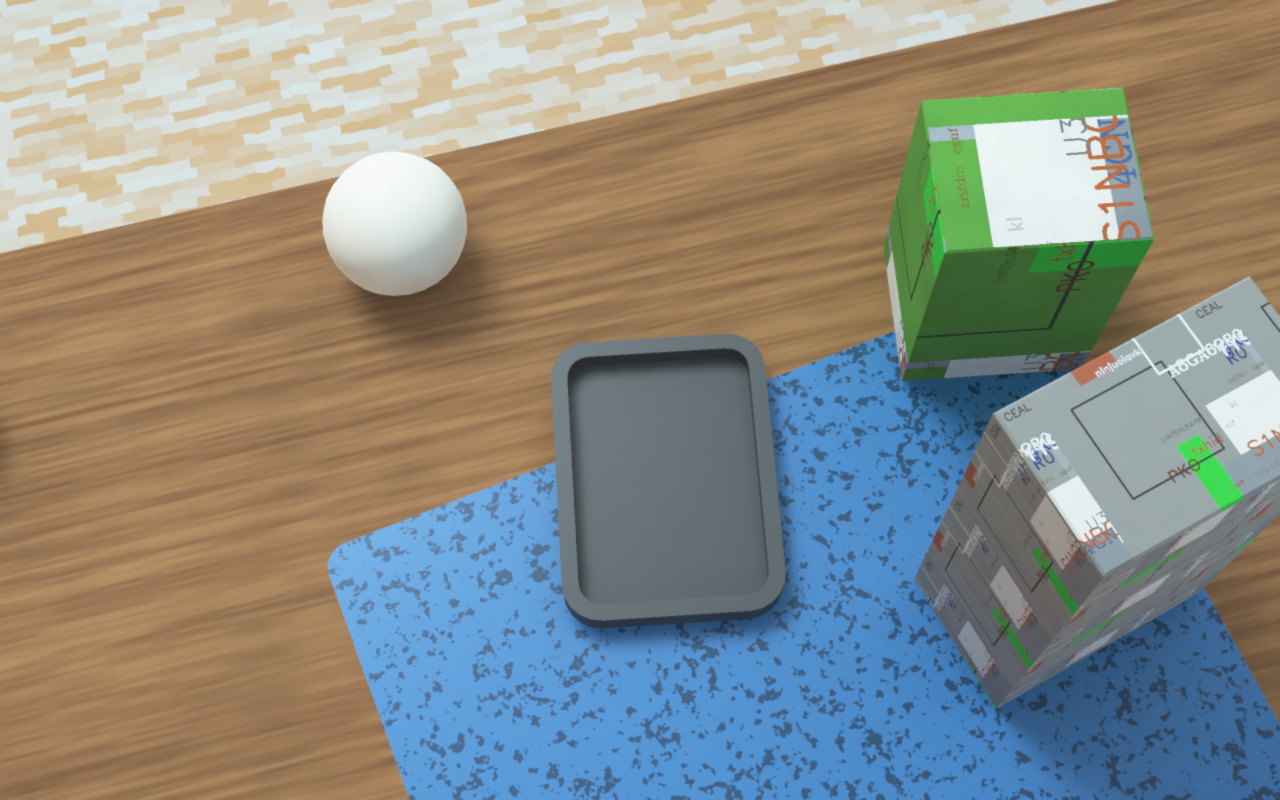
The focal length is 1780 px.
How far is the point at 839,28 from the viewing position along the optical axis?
1.686 meters

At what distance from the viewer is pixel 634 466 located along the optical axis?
0.692 meters

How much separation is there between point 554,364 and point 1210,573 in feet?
0.845

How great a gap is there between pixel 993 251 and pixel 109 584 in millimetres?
353

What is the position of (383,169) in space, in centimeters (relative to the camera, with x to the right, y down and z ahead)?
(-9.9, -8.9, 68.4)

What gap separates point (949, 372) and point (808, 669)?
132mm

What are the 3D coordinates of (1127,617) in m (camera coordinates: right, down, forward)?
(0.170, 0.076, 0.620)

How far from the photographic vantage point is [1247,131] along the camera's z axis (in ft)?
2.464

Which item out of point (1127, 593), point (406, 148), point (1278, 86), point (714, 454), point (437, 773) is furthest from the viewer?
point (406, 148)

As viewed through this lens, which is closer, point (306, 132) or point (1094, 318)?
point (1094, 318)

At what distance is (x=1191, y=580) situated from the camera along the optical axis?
2.045ft

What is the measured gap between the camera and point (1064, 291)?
2.099 ft

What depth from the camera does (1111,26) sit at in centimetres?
77.1

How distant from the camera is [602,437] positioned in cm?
69.7

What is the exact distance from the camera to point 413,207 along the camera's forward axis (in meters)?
0.679

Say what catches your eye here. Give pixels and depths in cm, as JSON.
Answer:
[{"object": "box", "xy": [1111, 494], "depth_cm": 50.9}]

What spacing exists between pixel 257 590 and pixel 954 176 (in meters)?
0.302

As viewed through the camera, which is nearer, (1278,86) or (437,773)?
(437,773)
